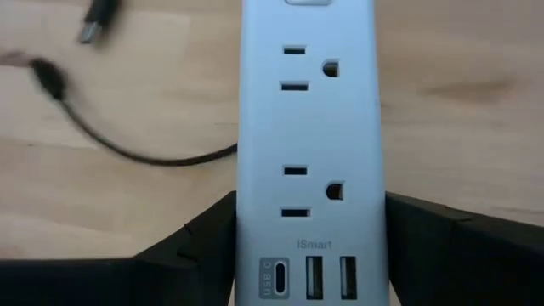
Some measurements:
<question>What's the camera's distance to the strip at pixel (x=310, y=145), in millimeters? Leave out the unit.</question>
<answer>84</answer>
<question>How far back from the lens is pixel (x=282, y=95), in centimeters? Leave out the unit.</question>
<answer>8.7</answer>
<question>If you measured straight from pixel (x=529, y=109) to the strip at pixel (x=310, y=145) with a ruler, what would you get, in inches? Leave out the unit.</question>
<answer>5.4</answer>
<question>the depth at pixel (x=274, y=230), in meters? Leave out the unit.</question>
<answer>0.079</answer>
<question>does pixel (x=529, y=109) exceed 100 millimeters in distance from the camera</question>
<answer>Yes.</answer>
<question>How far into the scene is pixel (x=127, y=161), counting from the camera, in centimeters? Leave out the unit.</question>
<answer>15.5</answer>
